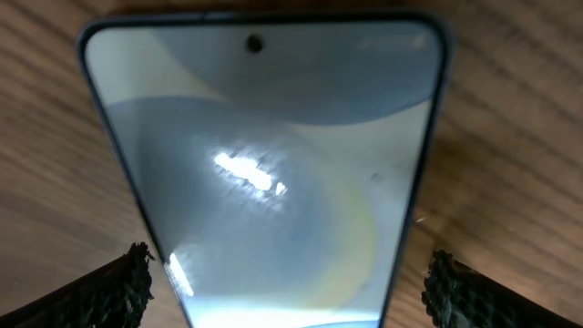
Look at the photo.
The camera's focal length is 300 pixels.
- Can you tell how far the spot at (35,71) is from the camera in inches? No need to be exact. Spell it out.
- three inches
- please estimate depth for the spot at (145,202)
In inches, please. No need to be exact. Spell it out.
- three inches
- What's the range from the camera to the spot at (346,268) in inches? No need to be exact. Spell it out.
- four inches
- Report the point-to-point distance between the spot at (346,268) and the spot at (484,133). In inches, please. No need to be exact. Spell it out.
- two inches
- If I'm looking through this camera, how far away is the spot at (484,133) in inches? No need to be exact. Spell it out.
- three inches
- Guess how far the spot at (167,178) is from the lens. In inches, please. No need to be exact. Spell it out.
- three inches
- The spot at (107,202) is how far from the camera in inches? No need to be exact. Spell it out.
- four inches
